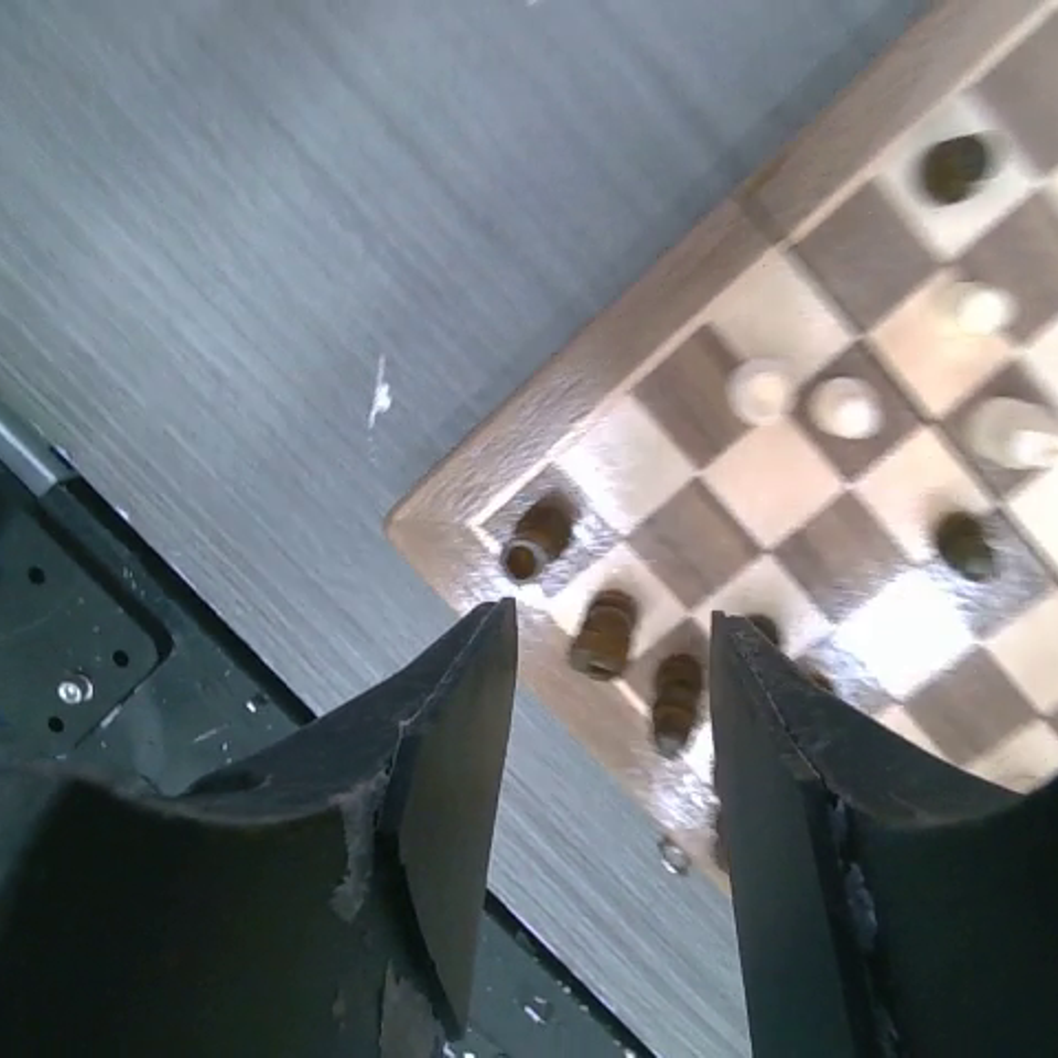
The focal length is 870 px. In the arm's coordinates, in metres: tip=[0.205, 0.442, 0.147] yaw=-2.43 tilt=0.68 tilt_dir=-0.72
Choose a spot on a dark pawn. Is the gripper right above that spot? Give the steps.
Dark pawn: pixel (957, 164)
Going straight down, the gripper lands at: (657, 518)
Error right in the image ≈ 0.072 m
Error up in the image ≈ 0.091 m
Image right, in the arm's axes = (cos(yaw), sin(yaw)) = (cos(-2.43), sin(-2.43)) = (-0.757, -0.653)
Image up, in the arm's axes = (-sin(yaw), cos(yaw)) = (0.653, -0.757)
Move = error right × image right + error up × image up = 0.072 × (-0.757, -0.653) + 0.091 × (0.653, -0.757) = (0.005, -0.116) m
New position = tip + move = (0.205, 0.442) + (0.005, -0.116) = (0.210, 0.326) m
Distance to move = √(0.005² + (-0.116)²) = 0.116 m
Lined up (within 0.02 m)? 0.116 ≥ 0.02, so no
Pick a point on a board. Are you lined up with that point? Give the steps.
Board: pixel (1021, 677)
Going straight down, the gripper lands at: (657, 518)
Error right in the image ≈ 0.107 m
Error up in the image ≈ -0.045 m
Image right, in the arm's axes = (cos(yaw), sin(yaw)) = (cos(-2.43), sin(-2.43)) = (-0.757, -0.653)
Image up, in the arm's axes = (-sin(yaw), cos(yaw)) = (0.653, -0.757)
Move = error right × image right + error up × image up = 0.107 × (-0.757, -0.653) + (-0.045) × (0.653, -0.757) = (-0.110, -0.036) m
New position = tip + move = (0.205, 0.442) + (-0.110, -0.036) = (0.095, 0.406) m
Distance to move = √((-0.110)² + (-0.036)²) = 0.116 m
Lined up (within 0.02 m)? 0.116 ≥ 0.02, so no
